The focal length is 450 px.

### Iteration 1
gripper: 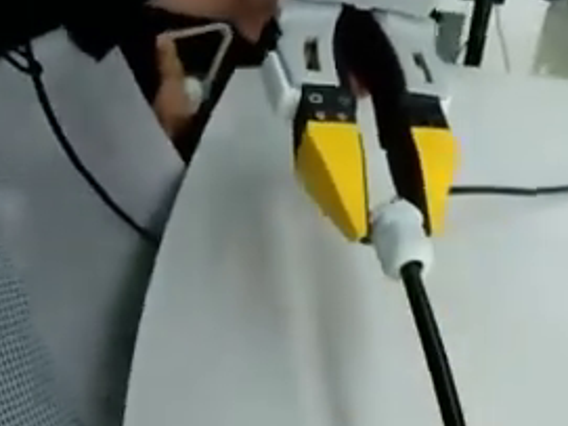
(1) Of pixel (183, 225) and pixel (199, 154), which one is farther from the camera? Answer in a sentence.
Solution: That would be pixel (199, 154).

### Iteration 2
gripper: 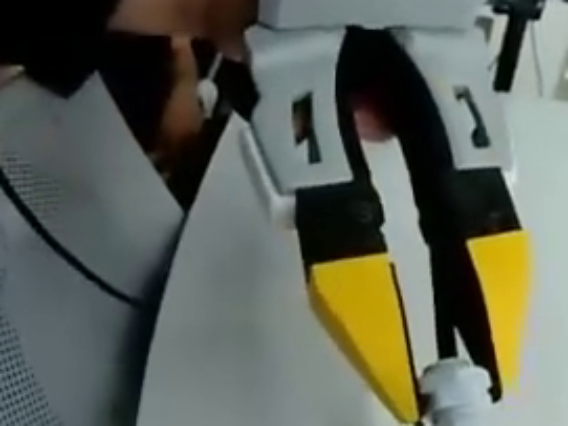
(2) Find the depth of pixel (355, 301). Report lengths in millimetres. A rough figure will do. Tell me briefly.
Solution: Looks like 110 mm.
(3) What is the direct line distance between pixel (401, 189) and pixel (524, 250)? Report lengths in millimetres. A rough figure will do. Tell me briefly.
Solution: approx 250 mm
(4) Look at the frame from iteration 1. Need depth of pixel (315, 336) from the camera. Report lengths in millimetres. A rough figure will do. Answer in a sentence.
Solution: It's about 229 mm away.
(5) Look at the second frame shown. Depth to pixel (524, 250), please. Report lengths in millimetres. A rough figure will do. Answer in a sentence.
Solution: The depth is 115 mm.
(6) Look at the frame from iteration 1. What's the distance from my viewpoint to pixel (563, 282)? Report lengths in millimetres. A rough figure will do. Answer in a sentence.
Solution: Its depth is about 238 mm.
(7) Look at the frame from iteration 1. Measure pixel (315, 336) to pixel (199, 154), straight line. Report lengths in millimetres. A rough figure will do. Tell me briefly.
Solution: Looks like 244 mm.
